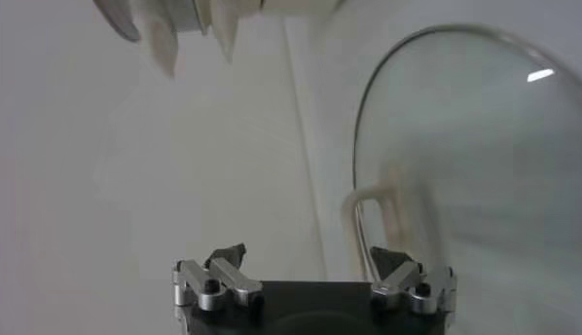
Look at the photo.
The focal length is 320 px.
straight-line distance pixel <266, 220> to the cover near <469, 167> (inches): 17
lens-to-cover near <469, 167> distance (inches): 9
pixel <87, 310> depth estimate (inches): 22
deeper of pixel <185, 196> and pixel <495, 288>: pixel <185, 196>
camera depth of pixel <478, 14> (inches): 8
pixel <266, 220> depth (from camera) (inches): 24
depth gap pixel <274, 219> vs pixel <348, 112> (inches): 8
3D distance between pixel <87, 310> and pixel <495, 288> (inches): 25
